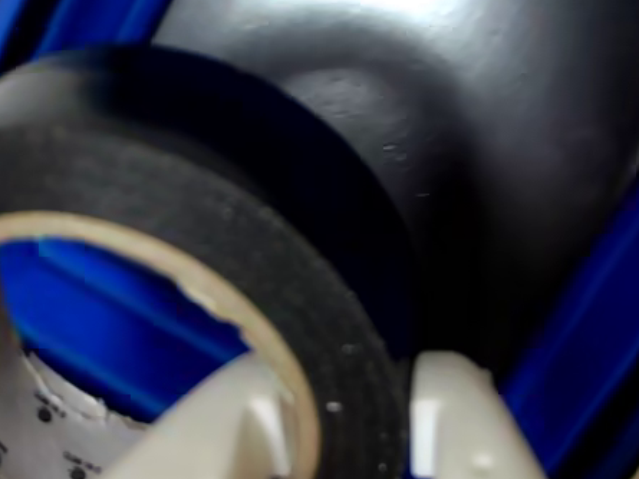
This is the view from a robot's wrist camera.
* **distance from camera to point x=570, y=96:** 14.8 cm
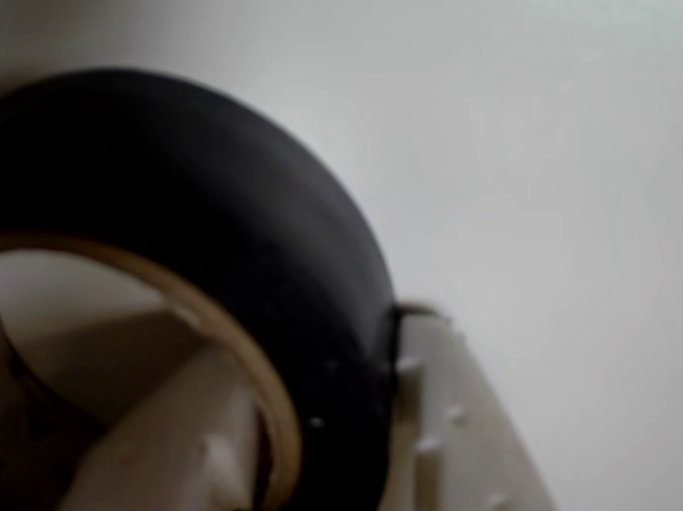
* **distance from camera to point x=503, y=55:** 8.4 cm
